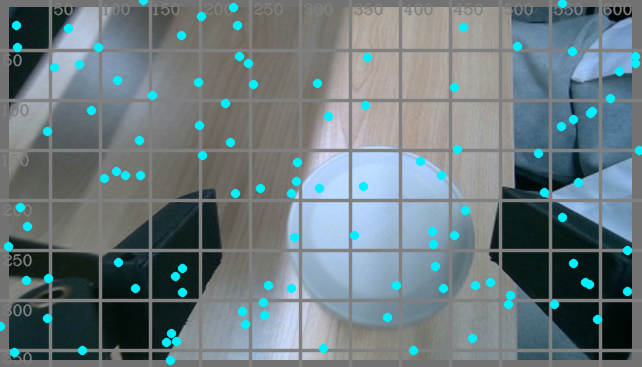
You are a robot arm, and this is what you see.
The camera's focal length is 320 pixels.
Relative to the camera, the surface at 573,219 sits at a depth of 7.5 cm.
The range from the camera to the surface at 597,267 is 6.6 cm.
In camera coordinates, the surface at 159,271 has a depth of 6.4 cm.
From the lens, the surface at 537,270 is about 8.2 cm away.
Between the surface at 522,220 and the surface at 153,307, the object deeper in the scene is the surface at 522,220.
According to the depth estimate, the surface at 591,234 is 6.9 cm from the camera.
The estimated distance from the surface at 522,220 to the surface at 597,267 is 2.1 cm.
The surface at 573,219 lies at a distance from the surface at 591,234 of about 0.7 cm.
